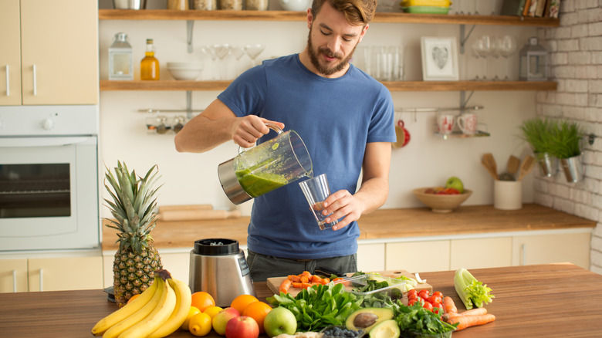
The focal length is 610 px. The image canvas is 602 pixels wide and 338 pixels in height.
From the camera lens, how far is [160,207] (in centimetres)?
362

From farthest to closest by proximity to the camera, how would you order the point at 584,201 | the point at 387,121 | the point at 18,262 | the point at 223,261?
1. the point at 584,201
2. the point at 18,262
3. the point at 387,121
4. the point at 223,261

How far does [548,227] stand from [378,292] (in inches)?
86.3

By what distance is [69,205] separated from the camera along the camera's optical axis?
3.13 meters

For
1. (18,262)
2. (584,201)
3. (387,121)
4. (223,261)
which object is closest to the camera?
(223,261)

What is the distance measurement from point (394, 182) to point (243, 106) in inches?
78.5

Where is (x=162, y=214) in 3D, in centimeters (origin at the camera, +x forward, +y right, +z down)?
(354, -80, 26)

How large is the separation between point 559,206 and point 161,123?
2.50 m

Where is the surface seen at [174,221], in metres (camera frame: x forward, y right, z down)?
(3.51, -0.73, 0.30)

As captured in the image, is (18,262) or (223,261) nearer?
(223,261)

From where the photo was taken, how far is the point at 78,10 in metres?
3.01

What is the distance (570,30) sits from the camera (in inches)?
144

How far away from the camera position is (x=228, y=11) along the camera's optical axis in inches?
131

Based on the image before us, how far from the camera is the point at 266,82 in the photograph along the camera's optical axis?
2.16 metres

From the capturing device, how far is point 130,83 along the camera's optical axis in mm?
3289

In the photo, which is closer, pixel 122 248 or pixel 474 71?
pixel 122 248

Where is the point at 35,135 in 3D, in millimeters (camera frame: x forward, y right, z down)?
(3059, -1330, -168)

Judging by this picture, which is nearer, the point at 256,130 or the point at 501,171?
the point at 256,130

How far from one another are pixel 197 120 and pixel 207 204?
1.70 m

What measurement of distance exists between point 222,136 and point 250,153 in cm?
26

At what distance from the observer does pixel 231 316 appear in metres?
1.50

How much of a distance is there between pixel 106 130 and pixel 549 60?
2786mm

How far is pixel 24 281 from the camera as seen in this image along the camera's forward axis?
3.03 metres
